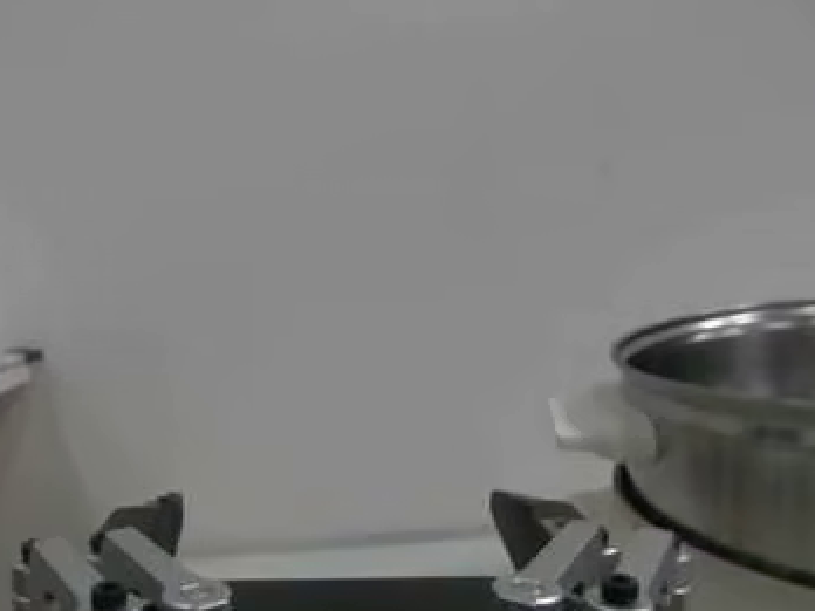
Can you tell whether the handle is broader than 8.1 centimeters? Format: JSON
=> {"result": false}
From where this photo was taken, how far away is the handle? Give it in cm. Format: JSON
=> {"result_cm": 37.5}
